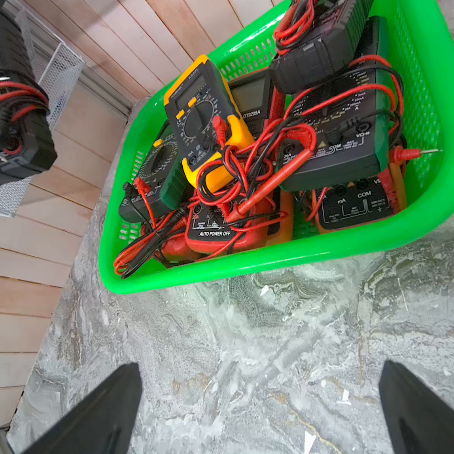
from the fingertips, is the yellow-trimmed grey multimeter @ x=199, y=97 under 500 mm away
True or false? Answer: True.
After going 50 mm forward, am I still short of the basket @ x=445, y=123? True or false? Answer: True.
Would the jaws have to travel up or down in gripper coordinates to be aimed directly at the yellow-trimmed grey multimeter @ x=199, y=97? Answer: Up.
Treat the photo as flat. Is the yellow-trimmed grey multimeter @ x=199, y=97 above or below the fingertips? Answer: Above.
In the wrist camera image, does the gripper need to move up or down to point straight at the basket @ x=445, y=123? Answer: Up.
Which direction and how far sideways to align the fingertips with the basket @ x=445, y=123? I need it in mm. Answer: Right by 110 mm.
